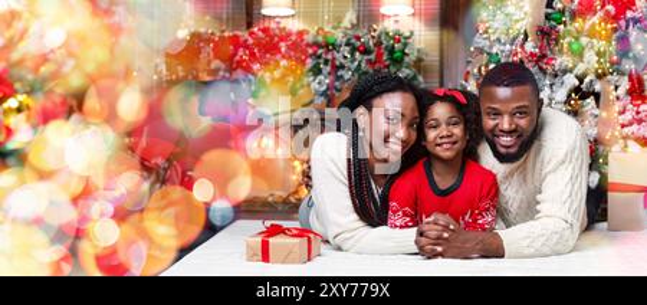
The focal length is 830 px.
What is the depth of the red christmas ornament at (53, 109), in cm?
277.5
